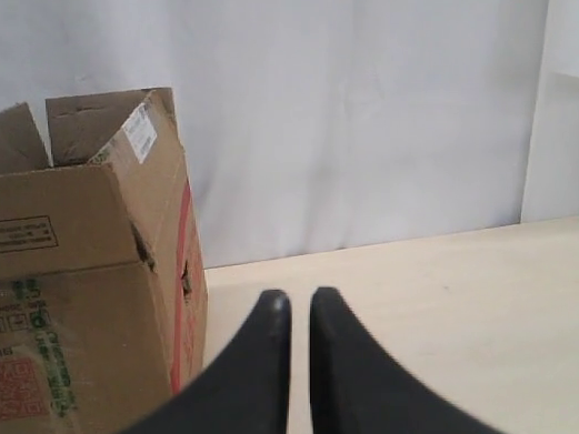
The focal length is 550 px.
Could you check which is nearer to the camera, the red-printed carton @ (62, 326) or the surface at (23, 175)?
The surface at (23, 175).
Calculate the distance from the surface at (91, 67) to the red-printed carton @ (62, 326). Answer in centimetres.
Approximately 33.7 cm.
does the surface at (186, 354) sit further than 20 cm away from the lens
Yes.
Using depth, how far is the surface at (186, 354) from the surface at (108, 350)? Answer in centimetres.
Approximately 8.9 cm.
